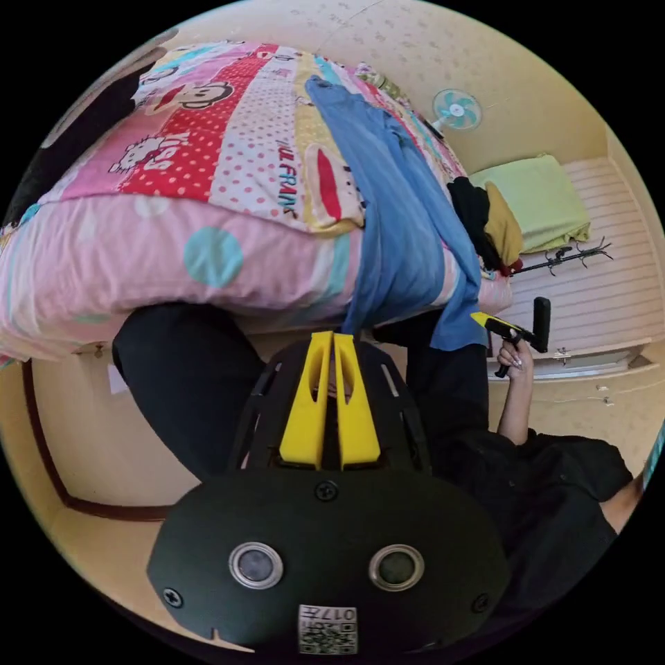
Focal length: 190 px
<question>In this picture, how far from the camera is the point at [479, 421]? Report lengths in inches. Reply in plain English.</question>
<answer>The point at [479, 421] lies at roughly 15.9 inches from the camera.</answer>
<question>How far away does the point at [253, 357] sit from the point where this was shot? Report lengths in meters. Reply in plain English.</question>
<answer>The estimated depth of the point at [253, 357] from the camera is 0.275 meters.</answer>
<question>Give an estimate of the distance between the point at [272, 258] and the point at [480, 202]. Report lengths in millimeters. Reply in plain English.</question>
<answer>The straight-line distance between the point at [272, 258] and the point at [480, 202] is 903 millimeters.</answer>
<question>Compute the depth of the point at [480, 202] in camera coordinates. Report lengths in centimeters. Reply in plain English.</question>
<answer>In camera coordinates, the point at [480, 202] has a depth of 56.6 centimeters.</answer>
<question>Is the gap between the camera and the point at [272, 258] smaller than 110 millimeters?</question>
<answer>no</answer>
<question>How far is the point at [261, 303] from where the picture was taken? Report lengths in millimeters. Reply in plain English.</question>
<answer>The depth of the point at [261, 303] is 282 millimeters.</answer>
